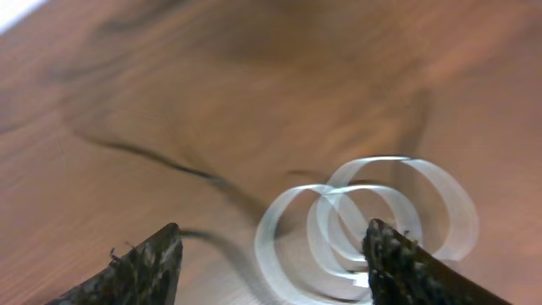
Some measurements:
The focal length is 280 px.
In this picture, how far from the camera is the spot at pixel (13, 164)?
About 30.7 cm.
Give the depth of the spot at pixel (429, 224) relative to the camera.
About 26.7 cm.
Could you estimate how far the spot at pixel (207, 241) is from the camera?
About 28.4 cm.
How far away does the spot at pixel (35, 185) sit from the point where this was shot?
About 30.4 cm.
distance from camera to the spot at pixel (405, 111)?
About 27.6 cm.
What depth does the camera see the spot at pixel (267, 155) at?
About 28.5 cm.
